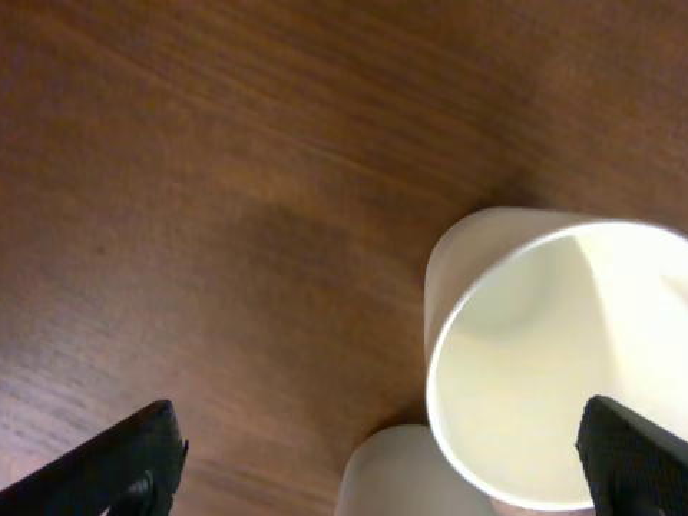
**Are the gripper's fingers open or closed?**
The gripper's fingers are open, with a wide gap between them.

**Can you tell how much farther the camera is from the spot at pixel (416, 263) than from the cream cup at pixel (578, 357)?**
about 3.1 centimeters

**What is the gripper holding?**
The gripper doesn't appear to be holding anything.

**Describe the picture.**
A dark gripper is open above a brown wooden surface, with a large whitish cup-like object at the right and part of another pale object at the bottom.

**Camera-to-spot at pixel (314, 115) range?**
about 17.4 centimeters

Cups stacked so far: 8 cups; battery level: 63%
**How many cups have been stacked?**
8 cups

